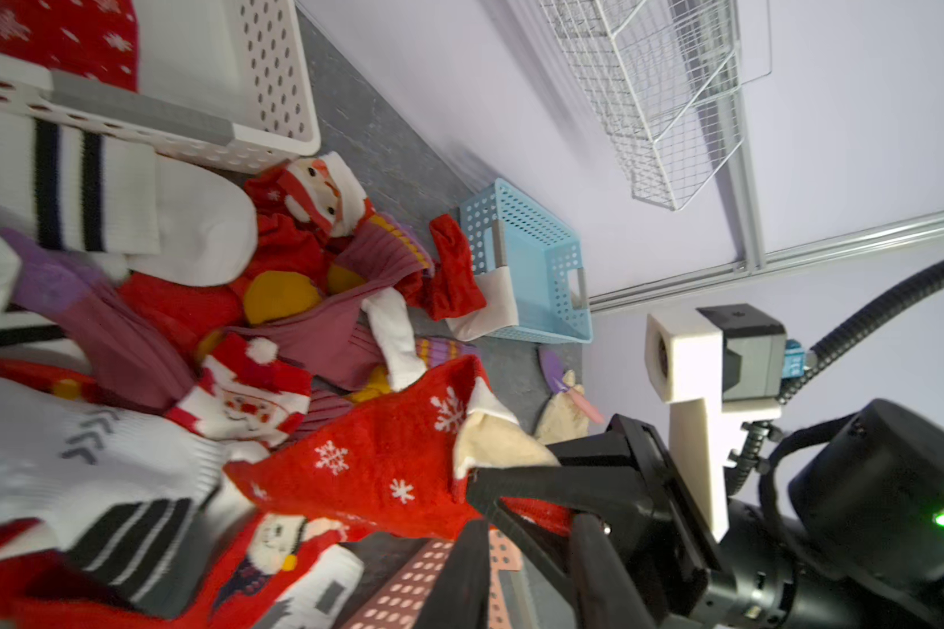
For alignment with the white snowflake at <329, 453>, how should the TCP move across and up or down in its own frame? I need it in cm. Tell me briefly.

Go 8.1 cm left and 3.1 cm down.

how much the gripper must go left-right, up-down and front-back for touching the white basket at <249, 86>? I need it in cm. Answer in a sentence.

In the end effector's own frame, reaching the white basket at <249, 86> takes a move of 24.2 cm left, 10.9 cm up and 33.0 cm forward.

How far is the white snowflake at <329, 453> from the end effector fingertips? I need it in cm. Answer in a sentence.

Measured at the fingertips, my distance to the white snowflake at <329, 453> is 10.5 cm.

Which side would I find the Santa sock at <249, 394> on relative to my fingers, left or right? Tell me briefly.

The Santa sock at <249, 394> lies to the gripper's left.

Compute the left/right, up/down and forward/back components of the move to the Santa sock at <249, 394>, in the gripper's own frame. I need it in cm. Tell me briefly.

Go 19.9 cm left, 8.3 cm down and 16.6 cm forward.

